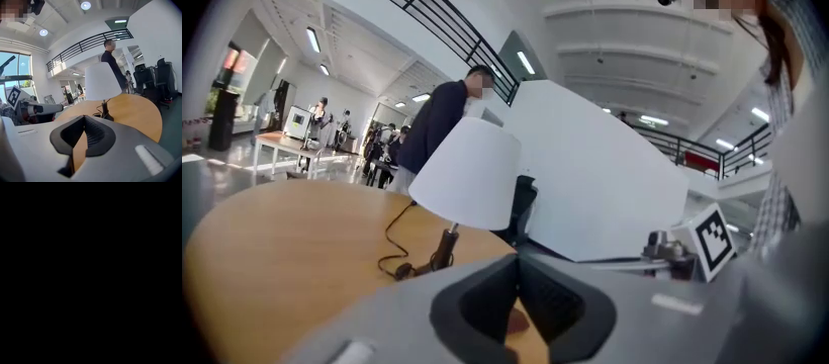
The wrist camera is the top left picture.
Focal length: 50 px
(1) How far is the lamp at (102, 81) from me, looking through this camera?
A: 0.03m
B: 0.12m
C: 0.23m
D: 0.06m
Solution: C
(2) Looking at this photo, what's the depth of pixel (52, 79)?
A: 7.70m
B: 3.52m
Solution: B
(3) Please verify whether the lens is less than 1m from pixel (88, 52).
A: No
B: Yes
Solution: A
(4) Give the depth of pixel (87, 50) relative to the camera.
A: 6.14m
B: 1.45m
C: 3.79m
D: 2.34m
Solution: D
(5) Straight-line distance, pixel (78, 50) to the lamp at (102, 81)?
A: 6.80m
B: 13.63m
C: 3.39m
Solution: C
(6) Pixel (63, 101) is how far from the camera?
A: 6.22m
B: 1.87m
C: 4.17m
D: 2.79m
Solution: C
